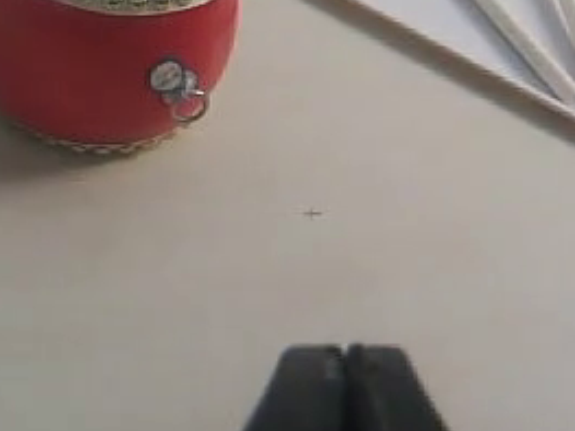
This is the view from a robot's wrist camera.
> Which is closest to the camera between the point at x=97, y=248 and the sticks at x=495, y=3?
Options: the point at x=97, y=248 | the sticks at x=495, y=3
the point at x=97, y=248
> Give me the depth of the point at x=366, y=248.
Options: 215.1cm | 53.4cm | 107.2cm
53.4cm
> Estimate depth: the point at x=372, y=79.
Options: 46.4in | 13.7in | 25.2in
25.2in
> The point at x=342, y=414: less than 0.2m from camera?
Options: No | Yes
Yes
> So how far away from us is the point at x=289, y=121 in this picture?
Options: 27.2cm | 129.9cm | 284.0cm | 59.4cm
59.4cm
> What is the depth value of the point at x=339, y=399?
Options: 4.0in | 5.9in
4.0in
